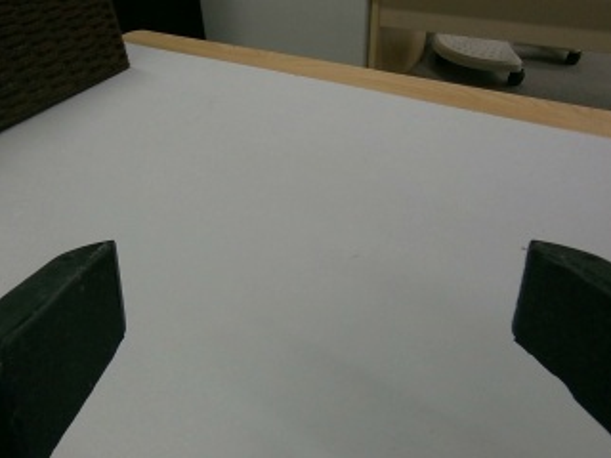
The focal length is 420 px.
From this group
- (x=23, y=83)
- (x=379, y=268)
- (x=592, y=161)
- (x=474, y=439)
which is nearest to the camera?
(x=474, y=439)

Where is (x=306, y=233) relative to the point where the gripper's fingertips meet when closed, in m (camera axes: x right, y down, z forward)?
(-0.002, -0.003, 0.173)

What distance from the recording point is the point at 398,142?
0.365 meters

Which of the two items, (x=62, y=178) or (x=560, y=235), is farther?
(x=62, y=178)

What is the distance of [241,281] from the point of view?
0.256 meters

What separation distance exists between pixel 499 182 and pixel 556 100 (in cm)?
149.7

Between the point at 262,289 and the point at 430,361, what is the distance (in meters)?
0.102

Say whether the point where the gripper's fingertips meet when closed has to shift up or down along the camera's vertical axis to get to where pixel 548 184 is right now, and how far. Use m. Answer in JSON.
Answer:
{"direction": "up", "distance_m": 0.039}

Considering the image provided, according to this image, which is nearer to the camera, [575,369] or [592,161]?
[575,369]

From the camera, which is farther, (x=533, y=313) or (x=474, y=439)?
(x=474, y=439)

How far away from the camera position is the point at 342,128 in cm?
38.6

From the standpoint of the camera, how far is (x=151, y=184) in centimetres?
33.6

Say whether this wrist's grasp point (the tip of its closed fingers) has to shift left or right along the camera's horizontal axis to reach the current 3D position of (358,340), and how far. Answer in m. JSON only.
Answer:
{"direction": "right", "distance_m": 0.026}

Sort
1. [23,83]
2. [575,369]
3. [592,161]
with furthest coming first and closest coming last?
[23,83] > [592,161] > [575,369]

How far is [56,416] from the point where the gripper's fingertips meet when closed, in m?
0.068

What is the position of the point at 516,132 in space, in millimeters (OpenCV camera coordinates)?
(181, -83, 368)

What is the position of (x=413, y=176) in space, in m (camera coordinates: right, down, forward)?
(0.083, -0.041, 0.328)

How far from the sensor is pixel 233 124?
40.2 cm

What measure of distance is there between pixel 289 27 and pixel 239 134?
130.0cm

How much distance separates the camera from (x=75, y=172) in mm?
353

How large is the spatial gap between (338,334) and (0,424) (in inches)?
7.18

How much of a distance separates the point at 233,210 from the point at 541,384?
214mm

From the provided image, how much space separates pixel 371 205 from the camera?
0.306m

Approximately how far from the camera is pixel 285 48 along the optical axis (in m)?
1.573

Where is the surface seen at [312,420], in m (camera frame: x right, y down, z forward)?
(0.003, 0.089, 0.193)

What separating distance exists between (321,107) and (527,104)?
0.685 ft

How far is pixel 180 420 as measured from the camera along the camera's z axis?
194mm
